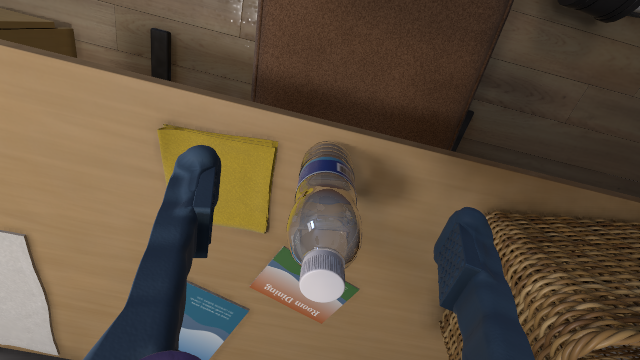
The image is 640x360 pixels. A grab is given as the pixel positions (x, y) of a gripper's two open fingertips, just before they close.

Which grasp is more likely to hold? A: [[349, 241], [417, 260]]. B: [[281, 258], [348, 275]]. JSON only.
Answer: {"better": "B", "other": "finger_hits_object"}

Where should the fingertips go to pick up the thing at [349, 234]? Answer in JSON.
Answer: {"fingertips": [[274, 245], [369, 237]]}

